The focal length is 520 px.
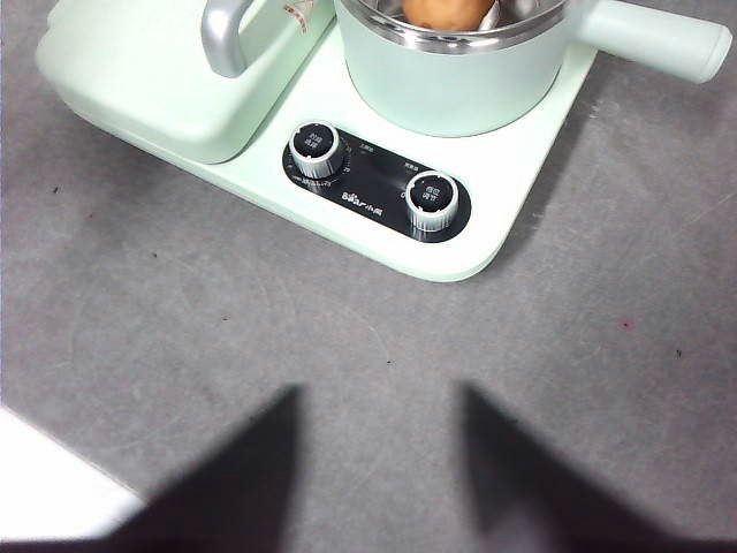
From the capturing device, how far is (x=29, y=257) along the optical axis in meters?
0.41

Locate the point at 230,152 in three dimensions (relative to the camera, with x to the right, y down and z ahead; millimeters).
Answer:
(-100, -83, 354)

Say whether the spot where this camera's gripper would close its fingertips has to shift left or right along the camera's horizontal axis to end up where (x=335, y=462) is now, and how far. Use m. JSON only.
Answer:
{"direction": "left", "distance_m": 0.029}

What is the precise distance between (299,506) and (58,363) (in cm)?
20.7

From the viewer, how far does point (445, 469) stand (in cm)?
33.6

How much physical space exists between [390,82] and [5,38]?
0.42 m

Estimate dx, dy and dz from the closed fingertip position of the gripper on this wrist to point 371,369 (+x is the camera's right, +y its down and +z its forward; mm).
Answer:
(-5, 36, 239)

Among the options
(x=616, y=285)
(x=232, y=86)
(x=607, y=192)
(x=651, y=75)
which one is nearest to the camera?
(x=232, y=86)

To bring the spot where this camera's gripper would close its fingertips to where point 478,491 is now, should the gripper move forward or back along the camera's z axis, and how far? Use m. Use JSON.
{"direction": "back", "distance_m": 0.028}

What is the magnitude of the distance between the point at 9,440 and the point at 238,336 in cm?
17.3

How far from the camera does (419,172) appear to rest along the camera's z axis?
346mm

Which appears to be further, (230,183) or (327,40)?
(327,40)

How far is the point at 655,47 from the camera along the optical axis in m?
0.30

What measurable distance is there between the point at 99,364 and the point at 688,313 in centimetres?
41.7

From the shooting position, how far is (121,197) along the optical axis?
425 mm

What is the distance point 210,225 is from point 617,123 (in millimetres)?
332

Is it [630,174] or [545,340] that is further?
[630,174]

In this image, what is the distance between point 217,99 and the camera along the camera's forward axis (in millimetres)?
341

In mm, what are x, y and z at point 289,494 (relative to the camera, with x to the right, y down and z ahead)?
(-17, 42, 100)

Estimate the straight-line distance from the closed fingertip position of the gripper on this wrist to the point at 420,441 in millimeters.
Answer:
236

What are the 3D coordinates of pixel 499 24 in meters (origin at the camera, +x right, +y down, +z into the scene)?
(0.081, -0.166, 0.346)

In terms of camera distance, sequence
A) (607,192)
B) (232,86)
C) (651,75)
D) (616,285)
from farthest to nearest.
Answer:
(651,75) → (607,192) → (616,285) → (232,86)

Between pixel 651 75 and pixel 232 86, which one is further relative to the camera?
pixel 651 75

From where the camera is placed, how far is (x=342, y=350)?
0.37 meters

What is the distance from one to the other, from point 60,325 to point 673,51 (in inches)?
17.57

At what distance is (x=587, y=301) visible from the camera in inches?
14.44

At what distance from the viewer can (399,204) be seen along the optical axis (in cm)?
33.9
